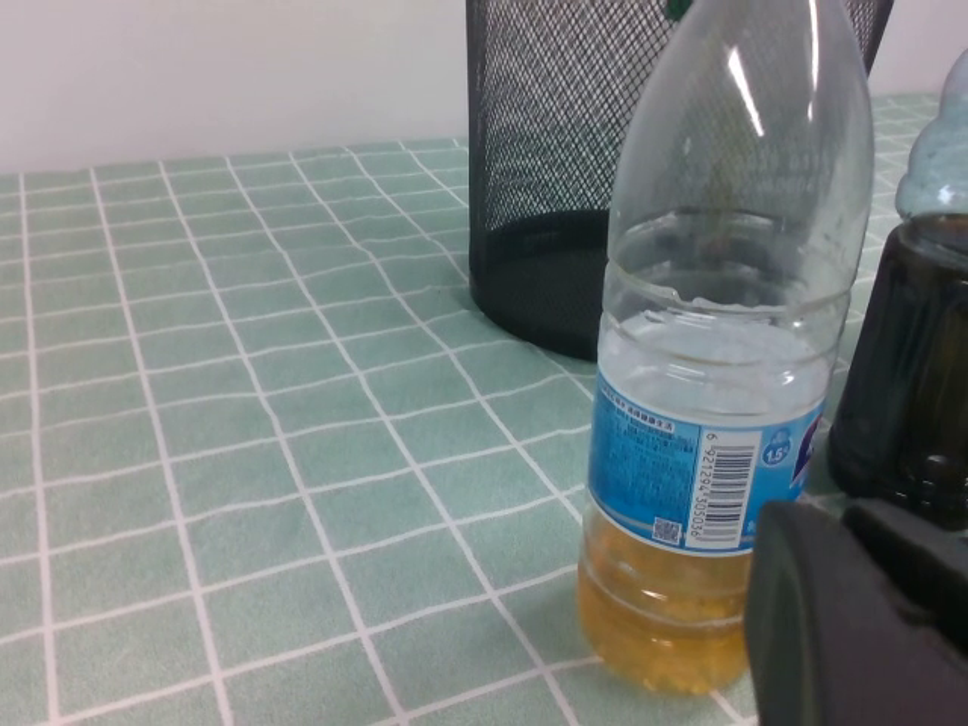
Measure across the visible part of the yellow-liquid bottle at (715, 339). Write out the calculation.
True size ≈ 6.0 cm
Edges: (600, 319), (834, 360)
Size in pixels = √((834 − 600)² + (360 − 319)²) = 238 px
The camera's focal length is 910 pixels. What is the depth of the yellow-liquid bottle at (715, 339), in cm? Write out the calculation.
Distance = focal length × true size / size in pixels = 910 × 6.0 / 238 = 22.9 cm
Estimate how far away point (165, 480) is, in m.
0.371
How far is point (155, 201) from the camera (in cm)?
61.7
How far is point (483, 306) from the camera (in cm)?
49.3
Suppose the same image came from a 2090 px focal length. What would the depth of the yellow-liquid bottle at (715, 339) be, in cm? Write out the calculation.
Distance = focal length × true size / size in pixels = 2090 × 6.0 / 238 = 52.7 cm
